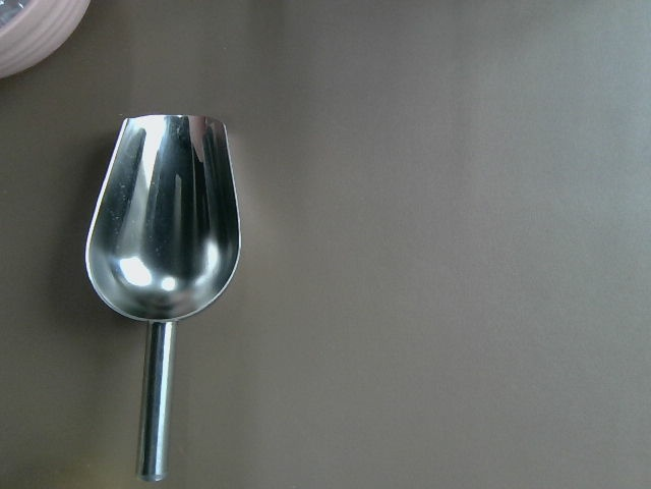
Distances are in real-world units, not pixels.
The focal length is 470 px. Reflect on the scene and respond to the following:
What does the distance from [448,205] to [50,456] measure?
0.336 m

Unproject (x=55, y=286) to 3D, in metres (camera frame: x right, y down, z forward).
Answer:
(-0.193, 0.031, 0.334)

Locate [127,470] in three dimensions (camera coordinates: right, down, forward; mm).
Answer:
(-141, 161, 332)

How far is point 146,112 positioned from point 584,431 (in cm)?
39.5

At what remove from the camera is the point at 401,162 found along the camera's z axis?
1.133 ft

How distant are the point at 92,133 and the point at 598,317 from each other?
15.49 inches

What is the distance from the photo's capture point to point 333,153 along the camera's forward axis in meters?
0.344

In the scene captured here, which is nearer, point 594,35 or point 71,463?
point 71,463

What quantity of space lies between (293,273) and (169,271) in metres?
0.085

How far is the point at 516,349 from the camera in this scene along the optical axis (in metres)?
0.345

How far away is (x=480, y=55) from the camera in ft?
1.147

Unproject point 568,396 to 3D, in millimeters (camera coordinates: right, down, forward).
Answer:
(178, 113, 346)

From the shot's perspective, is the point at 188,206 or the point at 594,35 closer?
the point at 188,206

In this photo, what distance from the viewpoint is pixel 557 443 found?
0.344m

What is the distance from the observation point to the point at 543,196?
1.144ft

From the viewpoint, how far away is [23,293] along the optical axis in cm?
33.3

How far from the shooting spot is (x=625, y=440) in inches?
13.64

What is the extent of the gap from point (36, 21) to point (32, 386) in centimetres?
24.0

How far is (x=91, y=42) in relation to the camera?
1.112ft

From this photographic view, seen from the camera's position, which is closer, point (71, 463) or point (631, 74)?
point (71, 463)

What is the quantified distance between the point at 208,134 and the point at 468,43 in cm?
20.3
